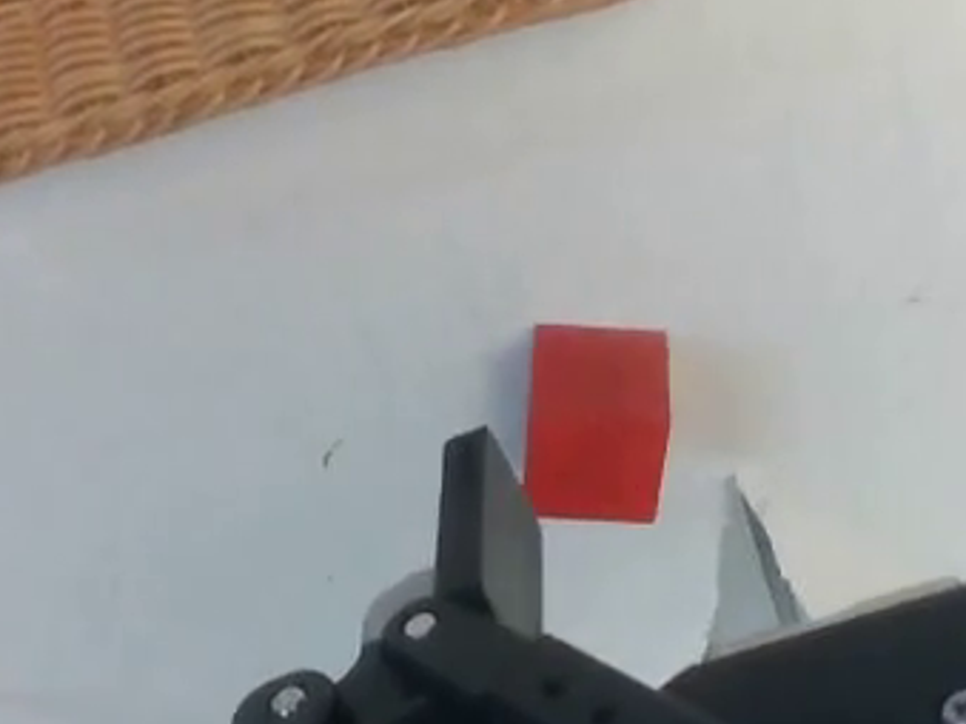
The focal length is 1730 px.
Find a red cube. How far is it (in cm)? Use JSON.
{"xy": [599, 420], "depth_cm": 58.7}
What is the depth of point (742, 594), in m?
0.711
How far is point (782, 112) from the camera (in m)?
0.560
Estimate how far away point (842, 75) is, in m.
0.550
